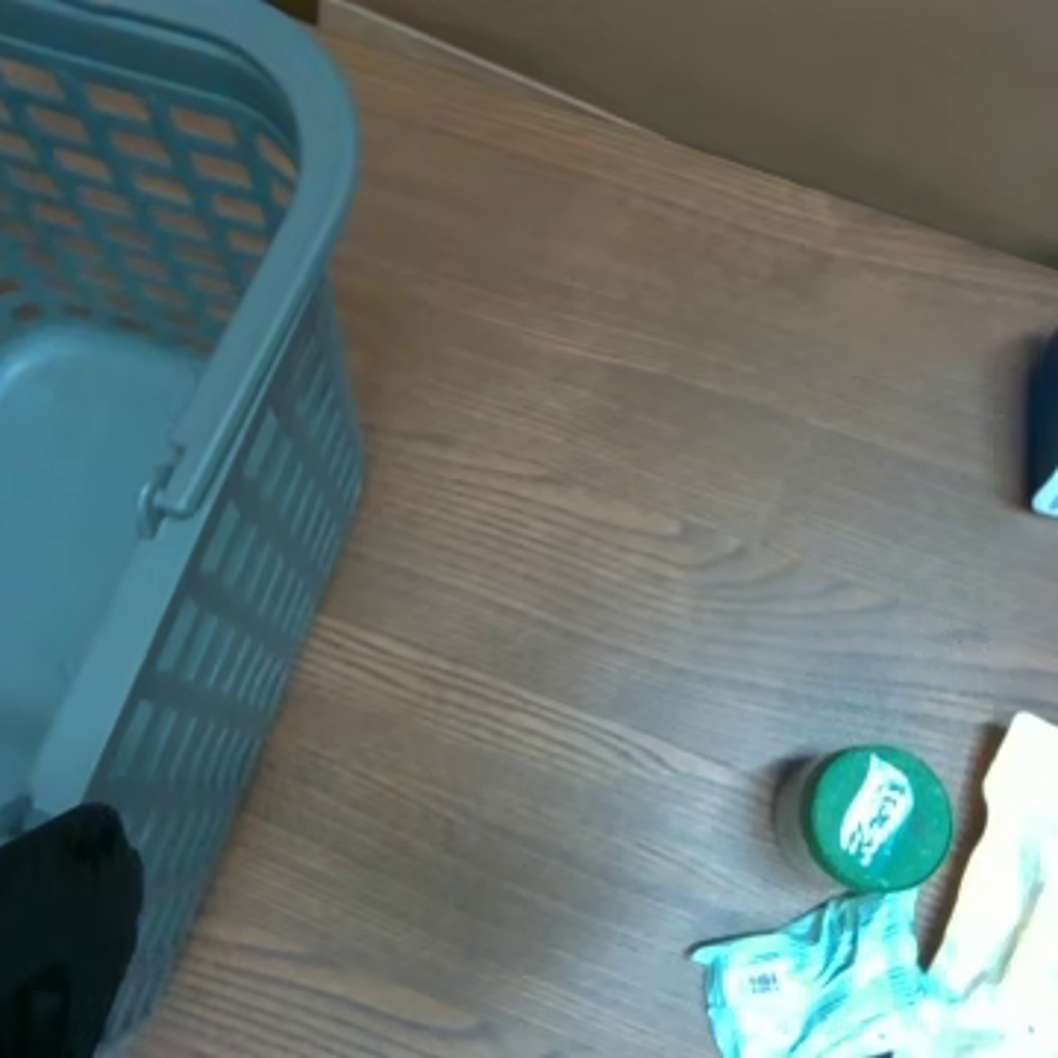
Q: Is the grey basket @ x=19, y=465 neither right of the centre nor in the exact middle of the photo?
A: yes
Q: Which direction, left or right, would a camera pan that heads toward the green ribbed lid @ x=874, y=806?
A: right
